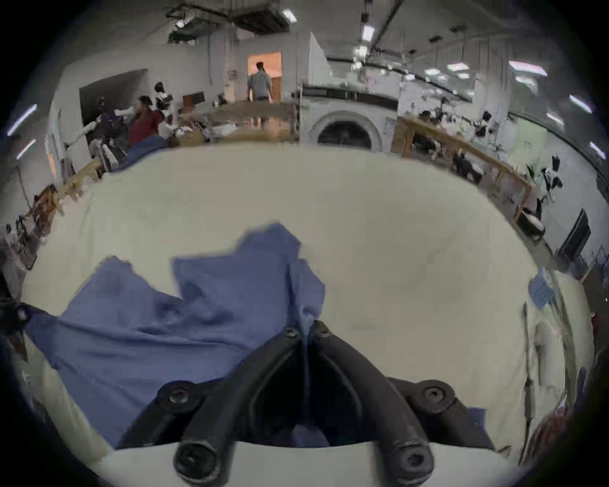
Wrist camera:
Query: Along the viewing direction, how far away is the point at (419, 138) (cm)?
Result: 319.8 centimeters
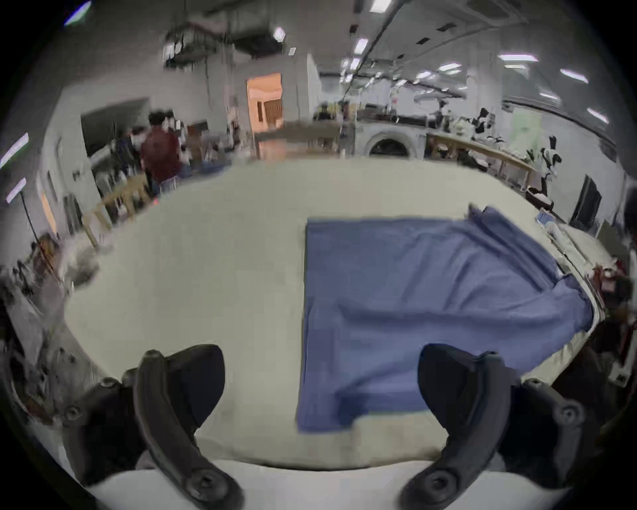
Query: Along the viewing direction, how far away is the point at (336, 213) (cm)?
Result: 45.5 centimeters
